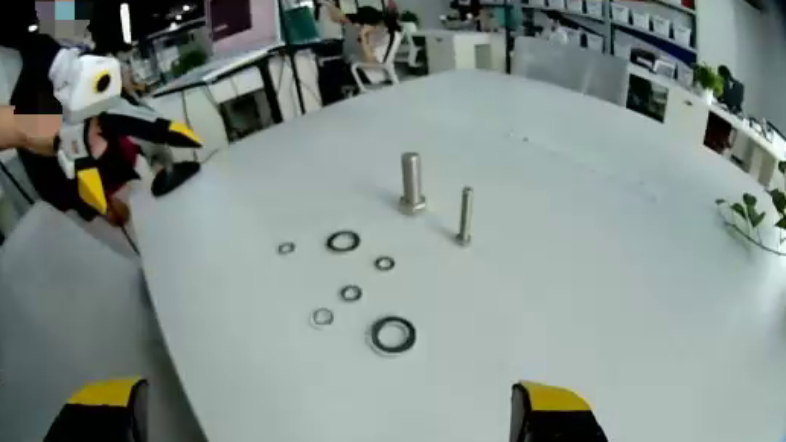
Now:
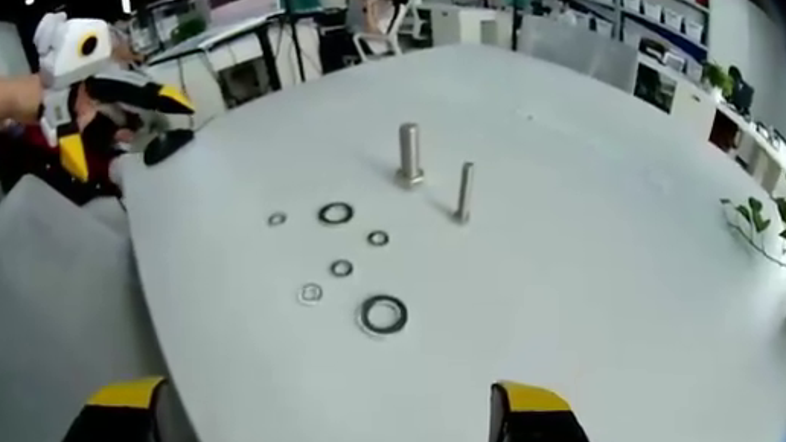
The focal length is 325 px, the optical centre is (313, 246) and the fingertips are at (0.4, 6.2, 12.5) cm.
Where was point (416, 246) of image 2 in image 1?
[422, 269]
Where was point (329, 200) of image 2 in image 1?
[336, 229]
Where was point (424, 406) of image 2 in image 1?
[434, 419]
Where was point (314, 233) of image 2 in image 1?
[322, 261]
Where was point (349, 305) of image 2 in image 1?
[360, 327]
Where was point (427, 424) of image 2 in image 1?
[437, 437]
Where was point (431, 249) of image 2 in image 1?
[437, 271]
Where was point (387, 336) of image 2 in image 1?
[397, 355]
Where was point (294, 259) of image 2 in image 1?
[304, 287]
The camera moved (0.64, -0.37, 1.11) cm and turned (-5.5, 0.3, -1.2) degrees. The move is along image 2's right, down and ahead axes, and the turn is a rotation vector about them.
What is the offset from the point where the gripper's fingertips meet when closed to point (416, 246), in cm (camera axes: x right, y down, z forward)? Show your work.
Same point in image 1: (422, 269)
Lens distortion: small
Without the rotation = (422, 269) rotated by (5.5, -0.3, 1.2) degrees = (420, 240)
Disparity in y = 240 - 246 = -6 px, too small to triangulate
Estimated depth ~ 26.5 cm
Right of the camera ~ 8.7 cm
Down from the camera ~ -0.1 cm
Offset = (right, down, depth) - fingertips = (8.7, -0.1, 26.5) - (0.4, 6.2, 12.5) = (8.3, -6.3, 14.0) cm
Between the fingers? no
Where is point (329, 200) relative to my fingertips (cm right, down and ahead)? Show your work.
Same point in image 1: (336, 229)
Lens distortion: small
Without the rotation = (336, 229) rotated by (5.5, -0.3, 1.2) degrees = (335, 198)
Disparity in x = 335 - 329 = 6 px, too small to triangulate
Estimated depth ~ 33.1 cm
Right of the camera = (x - centre x) * depth / focal length = (329 - 313) * 33.1 / 325 = 1.6 cm
Down from the camera = (y - centre y) * depth / focal length = (200 - 246) * 33.1 / 325 = -4.7 cm
Offset = (right, down, depth) - fingertips = (1.6, -4.7, 33.1) - (0.4, 6.2, 12.5) = (1.2, -10.9, 20.6) cm
Between the fingers? no
